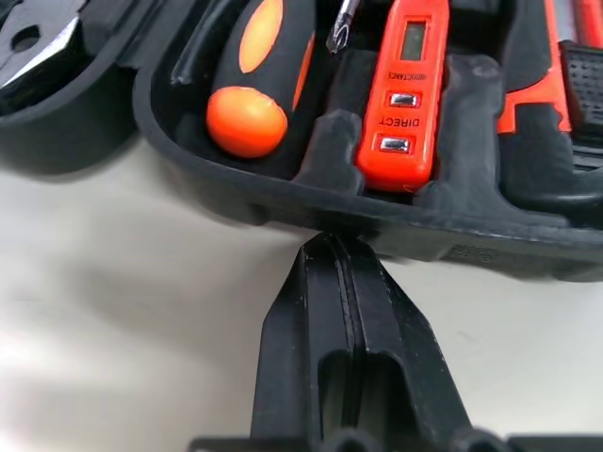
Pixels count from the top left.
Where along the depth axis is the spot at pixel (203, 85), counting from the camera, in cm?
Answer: The camera is 10.5 cm from the spot at pixel (203, 85).
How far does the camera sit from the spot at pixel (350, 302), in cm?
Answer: Around 6.5 cm.
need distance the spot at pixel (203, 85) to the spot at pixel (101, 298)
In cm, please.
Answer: Roughly 6.5 cm.
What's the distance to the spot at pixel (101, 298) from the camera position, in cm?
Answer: Roughly 10.0 cm.
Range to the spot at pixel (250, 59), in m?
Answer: I'd say 0.101 m.
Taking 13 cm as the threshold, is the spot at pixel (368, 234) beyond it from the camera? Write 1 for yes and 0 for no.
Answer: 0
